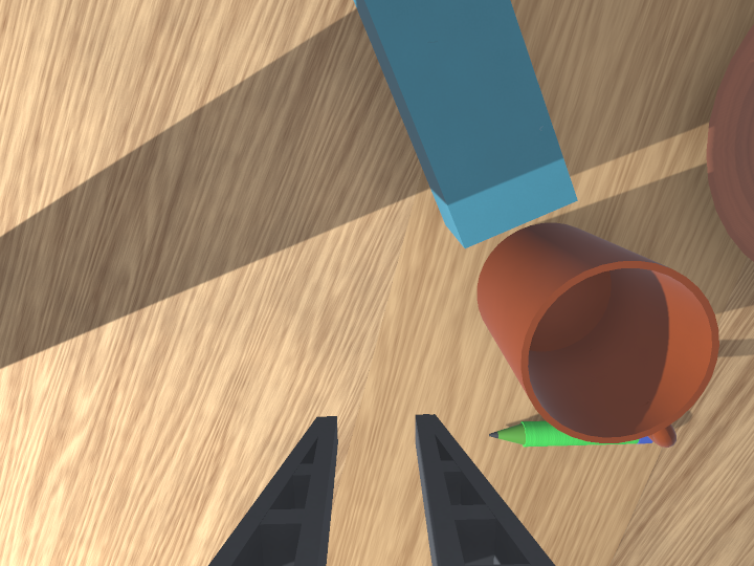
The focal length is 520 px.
1. Is the mug located at the right of the gripper, in this picture? Write 1 for yes and 0 for no.
1
2. Report fingertip-to-marker range.
Approximately 24.5 centimetres
3. In the wrist camera image, what side-to-side and up-down translation aligns the tool tip with the block?
Right 4.2 centimetres; up 7.0 centimetres
4. Please check if the fingers are aligned to pixel 225,243 within 5 centimetres. Write 1 for yes and 0 for no.
0
5. Tell me the along-axis distance from the gripper's tips to the mug.
Approximately 18.7 centimetres
6. Suppose you drive the end effector forward by 30 centimetres. Would you still come up short of the block? Write 1 for yes and 0 for no.
0
7. Camera view: pixel 332,297 left or right of the gripper?
Left
